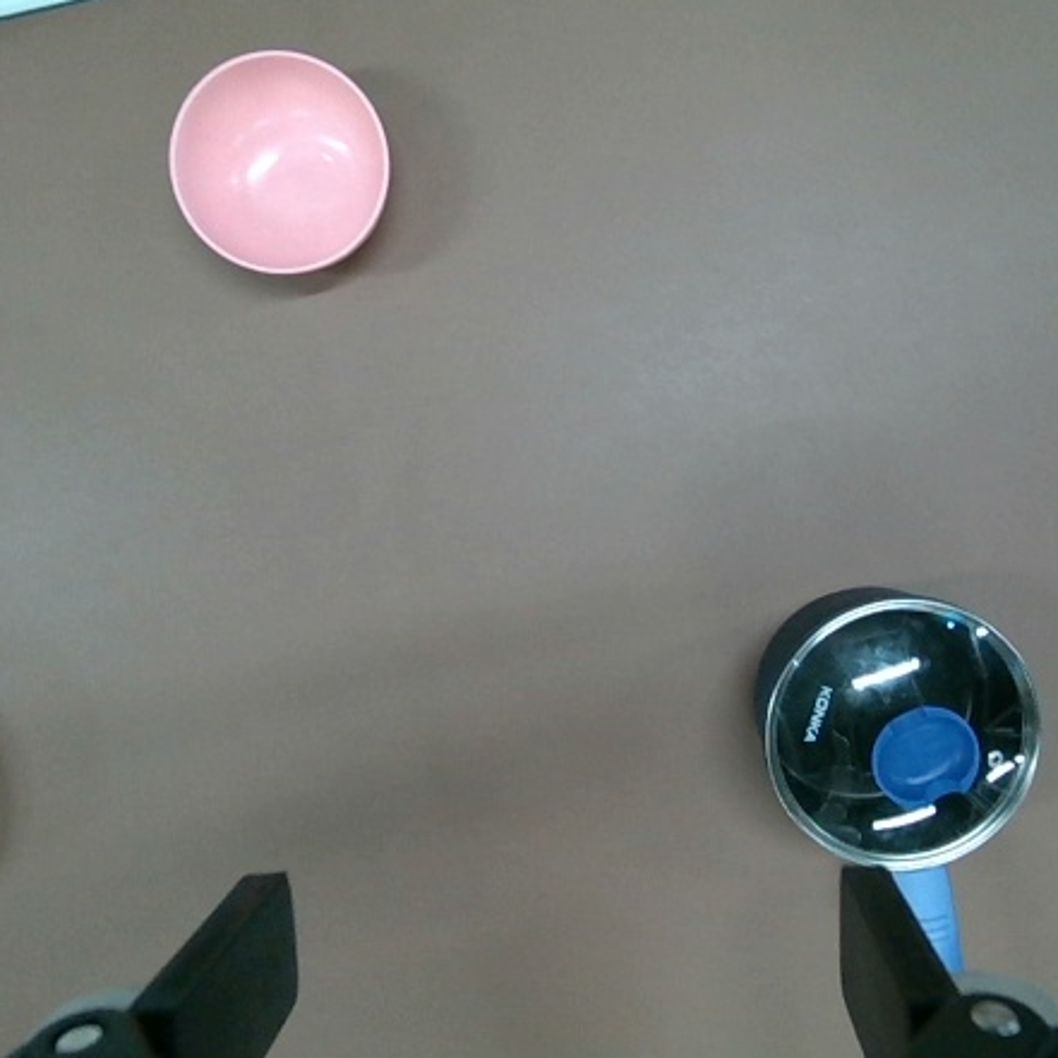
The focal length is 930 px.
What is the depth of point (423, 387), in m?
0.641
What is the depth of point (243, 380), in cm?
64.0
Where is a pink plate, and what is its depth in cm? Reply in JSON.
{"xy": [279, 149], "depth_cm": 61.3}
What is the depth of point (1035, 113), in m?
0.624
